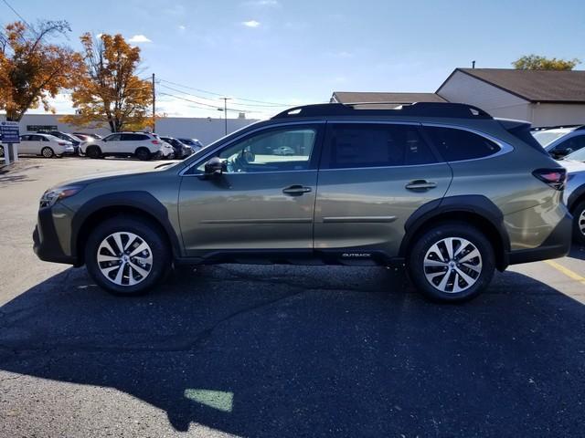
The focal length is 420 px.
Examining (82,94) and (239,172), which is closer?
(239,172)

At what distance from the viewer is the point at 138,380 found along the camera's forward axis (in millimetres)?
2865

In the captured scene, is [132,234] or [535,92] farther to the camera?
[535,92]

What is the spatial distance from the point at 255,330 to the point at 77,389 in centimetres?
139

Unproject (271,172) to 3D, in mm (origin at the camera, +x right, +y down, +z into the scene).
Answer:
(-207, -454, 4078)

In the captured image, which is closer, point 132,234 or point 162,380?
point 162,380

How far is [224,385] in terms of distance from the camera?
2828mm

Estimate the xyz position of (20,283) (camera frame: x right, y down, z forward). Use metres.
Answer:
(-3.00, 0.71, 4.67)

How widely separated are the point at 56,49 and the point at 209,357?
20791mm

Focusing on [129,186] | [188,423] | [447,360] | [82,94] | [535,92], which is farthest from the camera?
[82,94]

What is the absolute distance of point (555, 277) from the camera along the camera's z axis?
5.06 m

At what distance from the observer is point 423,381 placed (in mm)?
2893

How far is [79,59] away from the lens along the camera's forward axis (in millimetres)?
20234

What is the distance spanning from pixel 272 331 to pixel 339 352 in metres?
0.63

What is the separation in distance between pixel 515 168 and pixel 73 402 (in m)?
4.06

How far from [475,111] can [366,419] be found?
10.4 feet

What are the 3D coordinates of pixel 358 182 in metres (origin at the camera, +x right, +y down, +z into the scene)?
(0.62, -0.34, 3.97)

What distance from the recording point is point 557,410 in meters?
2.59

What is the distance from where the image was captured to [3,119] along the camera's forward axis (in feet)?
143

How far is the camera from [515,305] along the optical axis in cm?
422

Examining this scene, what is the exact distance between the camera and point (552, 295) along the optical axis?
450 centimetres

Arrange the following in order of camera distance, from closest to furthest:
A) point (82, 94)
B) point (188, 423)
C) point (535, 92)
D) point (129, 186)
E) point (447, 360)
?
1. point (188, 423)
2. point (447, 360)
3. point (129, 186)
4. point (535, 92)
5. point (82, 94)

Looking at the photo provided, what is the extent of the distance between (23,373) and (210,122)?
49733 millimetres
